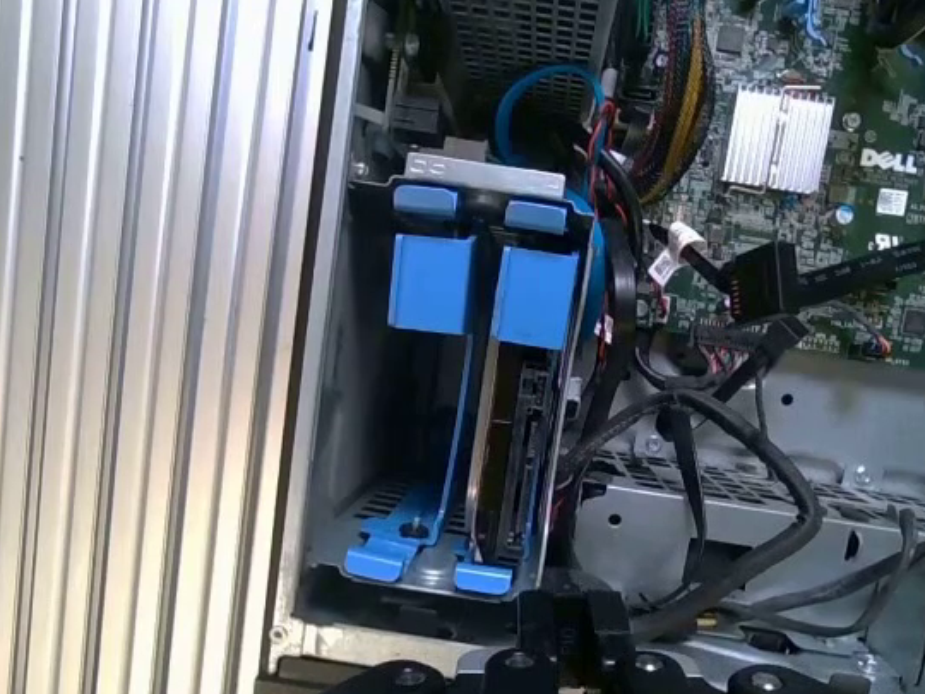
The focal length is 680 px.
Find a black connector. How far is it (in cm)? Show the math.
Position in the image: (764, 271)
Endpoints: (759, 247), (766, 317)
Apparent size = √((766 - 759)² + (317 - 247)²) = 70 px
Real size ≈ 1.3 cm
Distance from the camera = focal length × real size / apparent size = 680 × 1.3 / 70 = 12.6 cm
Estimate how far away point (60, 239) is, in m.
0.344
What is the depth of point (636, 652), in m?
0.123
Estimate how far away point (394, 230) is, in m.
0.198
